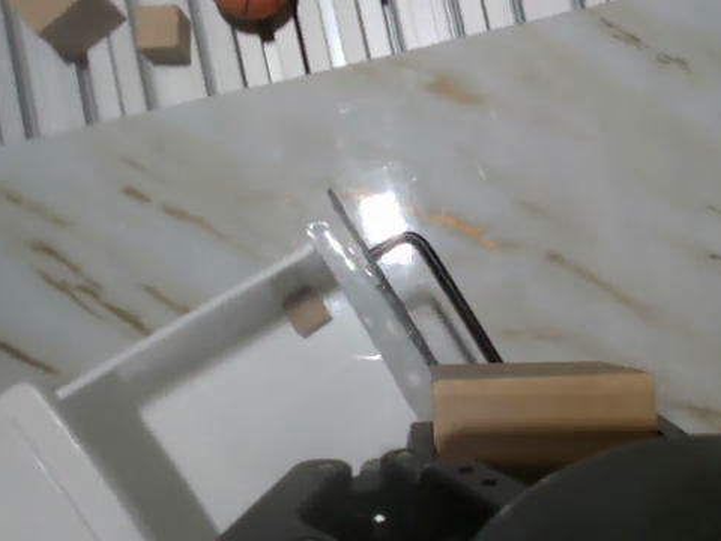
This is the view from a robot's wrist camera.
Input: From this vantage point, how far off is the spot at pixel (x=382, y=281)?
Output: 12.0 inches
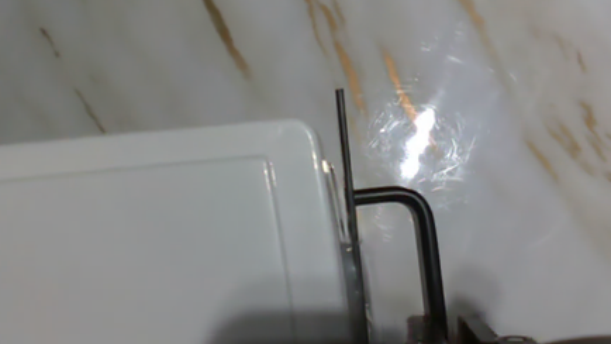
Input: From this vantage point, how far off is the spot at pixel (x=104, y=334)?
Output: 7.2 inches
